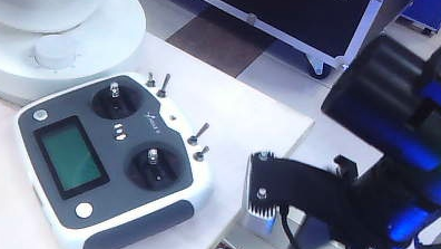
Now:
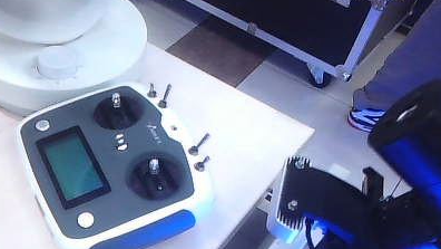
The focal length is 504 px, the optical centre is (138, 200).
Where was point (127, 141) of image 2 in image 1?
[126, 131]
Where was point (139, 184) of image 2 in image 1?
[138, 175]
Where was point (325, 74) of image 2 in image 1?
[325, 65]
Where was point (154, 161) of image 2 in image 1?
[153, 151]
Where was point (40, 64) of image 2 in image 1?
[38, 53]
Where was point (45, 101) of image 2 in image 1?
[43, 90]
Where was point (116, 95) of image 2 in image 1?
[114, 84]
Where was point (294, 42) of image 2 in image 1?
[294, 33]
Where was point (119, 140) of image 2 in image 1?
[118, 129]
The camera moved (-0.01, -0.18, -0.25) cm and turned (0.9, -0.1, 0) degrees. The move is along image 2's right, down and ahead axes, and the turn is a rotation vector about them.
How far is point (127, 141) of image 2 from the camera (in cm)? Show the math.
Match in image 1: (126, 131)
Lens distortion: small
With the camera's turn undone = (126, 131) rotated by (-0.9, 0.1, 0) degrees = (127, 139)
Disparity in y = 139 - 141 = -2 px, too small to triangulate
Depth ≈ 46.2 cm
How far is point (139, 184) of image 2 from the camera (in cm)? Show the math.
Match in image 1: (138, 175)
Lens distortion: small
With the camera's turn undone = (138, 175) rotated by (-0.9, 0.1, 0) degrees = (139, 183)
Disparity in y = 183 - 184 = -1 px, too small to triangulate
Depth ≈ 43.4 cm
